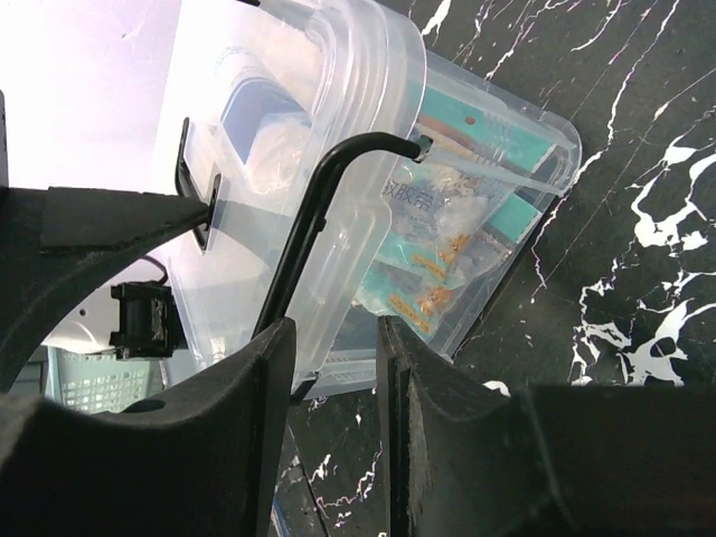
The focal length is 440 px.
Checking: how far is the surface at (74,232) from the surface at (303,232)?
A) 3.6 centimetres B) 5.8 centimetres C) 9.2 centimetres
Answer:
C) 9.2 centimetres
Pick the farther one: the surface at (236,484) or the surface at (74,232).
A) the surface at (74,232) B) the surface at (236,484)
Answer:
A) the surface at (74,232)
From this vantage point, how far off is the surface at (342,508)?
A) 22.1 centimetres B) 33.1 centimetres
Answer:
B) 33.1 centimetres
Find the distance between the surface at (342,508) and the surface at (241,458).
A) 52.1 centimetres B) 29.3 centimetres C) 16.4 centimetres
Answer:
B) 29.3 centimetres
